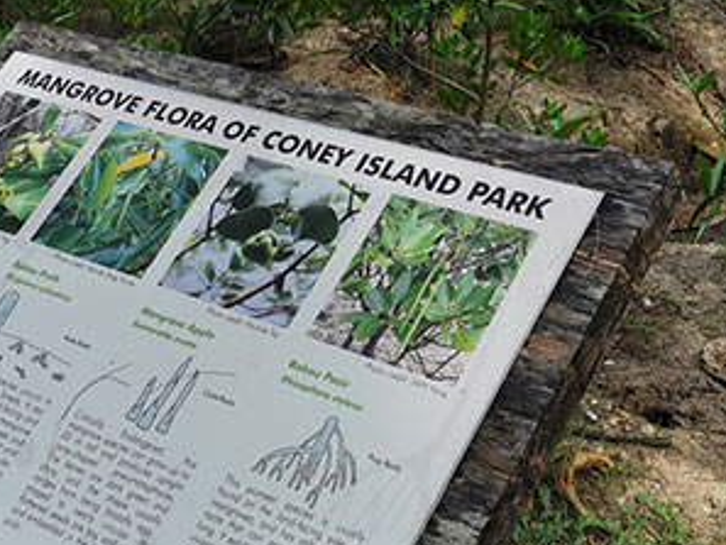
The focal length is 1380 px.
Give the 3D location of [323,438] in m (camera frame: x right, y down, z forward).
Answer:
(-0.04, 0.17, 1.39)

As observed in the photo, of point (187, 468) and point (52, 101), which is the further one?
point (52, 101)

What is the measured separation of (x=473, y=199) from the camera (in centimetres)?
152

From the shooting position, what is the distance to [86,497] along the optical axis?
1451 mm

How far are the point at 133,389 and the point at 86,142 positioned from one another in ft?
1.34

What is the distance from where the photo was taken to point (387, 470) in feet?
4.44

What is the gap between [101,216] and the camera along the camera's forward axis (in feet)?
5.50

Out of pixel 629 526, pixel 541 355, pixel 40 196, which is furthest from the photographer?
pixel 629 526

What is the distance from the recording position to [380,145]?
1.60 meters

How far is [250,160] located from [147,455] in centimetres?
40

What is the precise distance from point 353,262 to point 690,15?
3.97m

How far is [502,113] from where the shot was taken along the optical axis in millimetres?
3791

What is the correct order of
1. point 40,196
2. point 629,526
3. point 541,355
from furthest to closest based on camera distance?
1. point 629,526
2. point 40,196
3. point 541,355

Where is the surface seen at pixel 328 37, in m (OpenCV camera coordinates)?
(-0.12, -0.80, 4.78)

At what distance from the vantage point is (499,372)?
139 centimetres

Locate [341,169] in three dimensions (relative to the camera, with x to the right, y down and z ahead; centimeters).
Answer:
(-3, -12, 160)

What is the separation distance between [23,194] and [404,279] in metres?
0.56

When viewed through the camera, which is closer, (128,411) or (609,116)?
(128,411)

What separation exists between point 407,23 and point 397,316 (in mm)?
2614

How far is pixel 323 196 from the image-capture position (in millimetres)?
1584

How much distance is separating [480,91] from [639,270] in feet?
6.16

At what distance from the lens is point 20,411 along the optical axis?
1544mm

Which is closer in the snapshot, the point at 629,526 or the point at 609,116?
the point at 629,526
